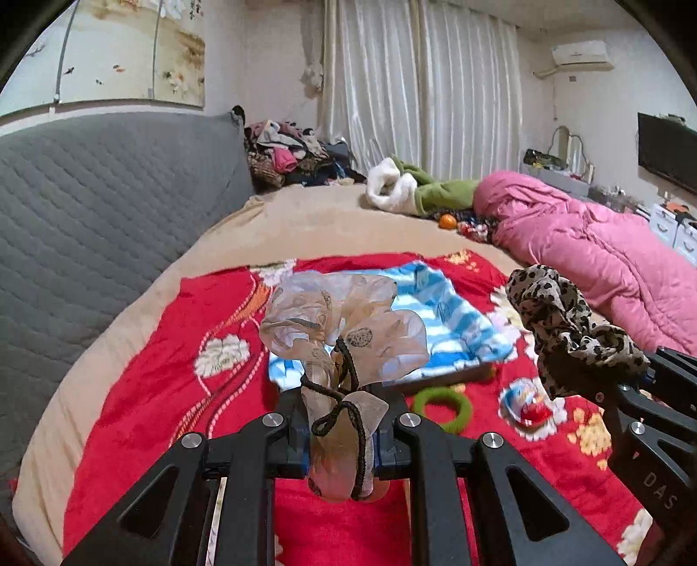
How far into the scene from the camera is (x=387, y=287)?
0.116 metres

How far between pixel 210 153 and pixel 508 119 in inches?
116.87

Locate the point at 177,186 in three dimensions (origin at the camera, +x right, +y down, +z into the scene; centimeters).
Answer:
(-64.1, -43.1, 82.5)

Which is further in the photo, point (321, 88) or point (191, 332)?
point (321, 88)

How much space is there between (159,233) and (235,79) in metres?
1.939

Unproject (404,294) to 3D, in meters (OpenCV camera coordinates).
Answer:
(0.119, -0.007, 0.522)

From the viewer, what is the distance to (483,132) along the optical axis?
2205 mm

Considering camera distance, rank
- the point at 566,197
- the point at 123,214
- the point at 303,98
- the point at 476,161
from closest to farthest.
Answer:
the point at 123,214 < the point at 566,197 < the point at 303,98 < the point at 476,161

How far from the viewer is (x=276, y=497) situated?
21.4 cm

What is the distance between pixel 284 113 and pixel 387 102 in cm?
100.3

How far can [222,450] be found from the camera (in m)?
0.066

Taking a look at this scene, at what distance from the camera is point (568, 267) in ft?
1.724

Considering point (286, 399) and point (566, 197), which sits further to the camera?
point (566, 197)

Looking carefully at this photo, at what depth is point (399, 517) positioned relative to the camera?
0.636 ft

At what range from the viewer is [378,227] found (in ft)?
3.014

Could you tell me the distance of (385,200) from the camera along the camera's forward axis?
108.9 centimetres

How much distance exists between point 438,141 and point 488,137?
2.064 ft

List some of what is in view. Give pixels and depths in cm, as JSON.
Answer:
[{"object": "red blanket", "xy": [144, 392], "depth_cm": 30.7}, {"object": "sheer drawstring pouch", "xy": [340, 330], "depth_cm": 10.0}]
